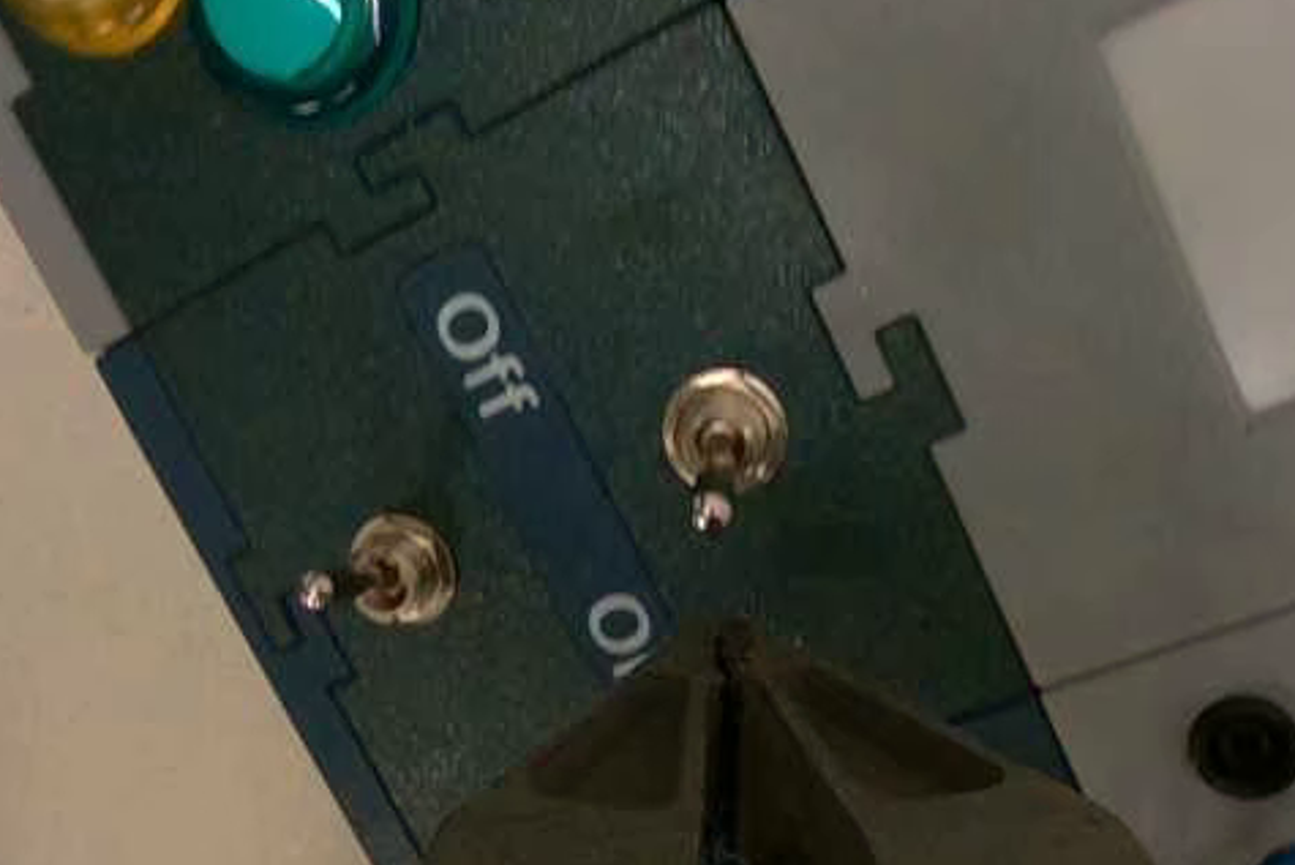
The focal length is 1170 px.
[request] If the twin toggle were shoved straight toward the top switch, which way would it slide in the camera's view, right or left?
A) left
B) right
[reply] B
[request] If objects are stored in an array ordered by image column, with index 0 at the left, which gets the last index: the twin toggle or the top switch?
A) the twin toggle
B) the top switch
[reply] B
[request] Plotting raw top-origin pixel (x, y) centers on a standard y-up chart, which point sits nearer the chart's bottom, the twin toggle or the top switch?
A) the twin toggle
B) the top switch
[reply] B
